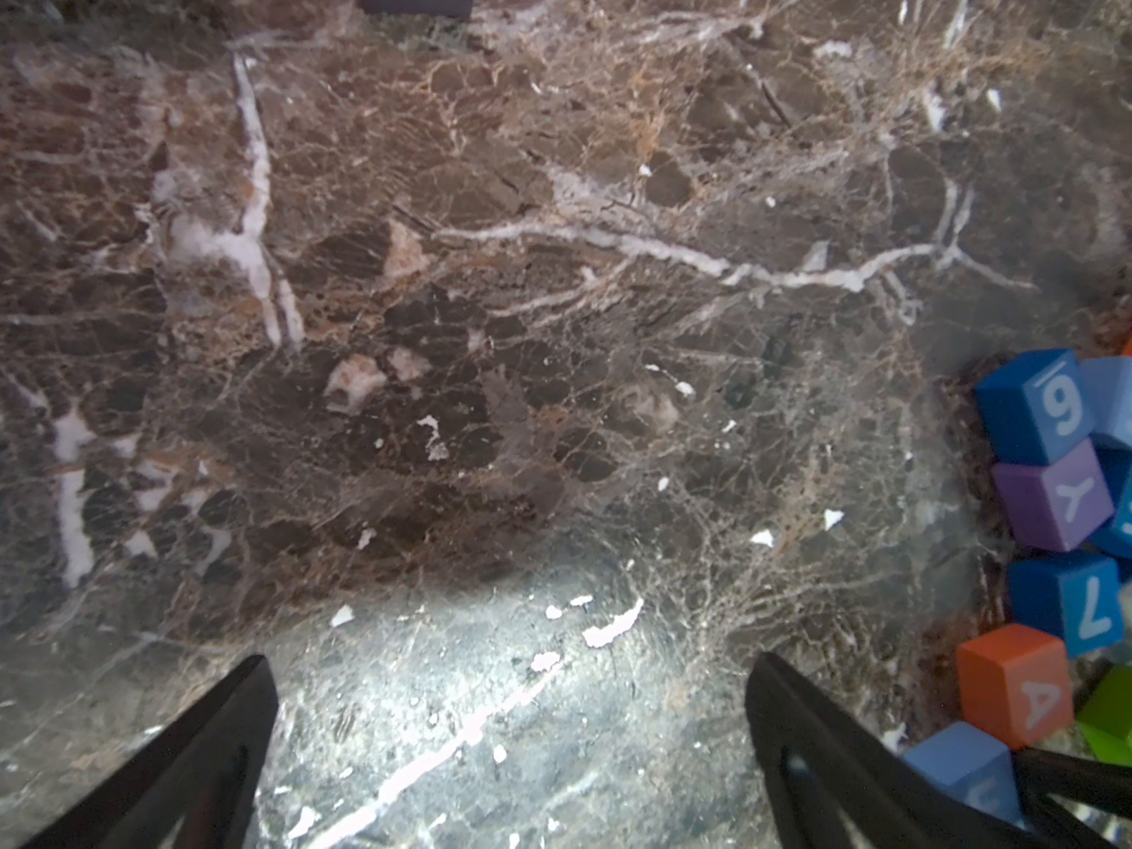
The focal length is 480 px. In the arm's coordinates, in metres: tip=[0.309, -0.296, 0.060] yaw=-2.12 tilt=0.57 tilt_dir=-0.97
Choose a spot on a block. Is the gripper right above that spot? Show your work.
Block: pixel (1014, 662)
Going straight down, the gripper lands at: (470, 604)
Error right in the picture: about 0.177 m
Error up in the picture: about -0.027 m
Picture right, in the arm's axes = (cos(yaw), sin(yaw)) = (cos(-2.12), sin(-2.12)) = (-0.522, -0.853)
Picture up, in the arm's axes = (-sin(yaw), cos(yaw)) = (0.853, -0.522)
Move = error right * picture right + error up * picture up = 0.177 * (-0.522, -0.853) + (-0.027) * (0.853, -0.522) = (-0.115, -0.137) m
New position = tip + move = (0.309, -0.296) + (-0.115, -0.137) = (0.194, -0.433) m
Distance to move = sqrt((-0.115)^2 + (-0.137)^2) = 0.179 m
Lined up (within 0.02 m)? 0.179 >= 0.02, so no
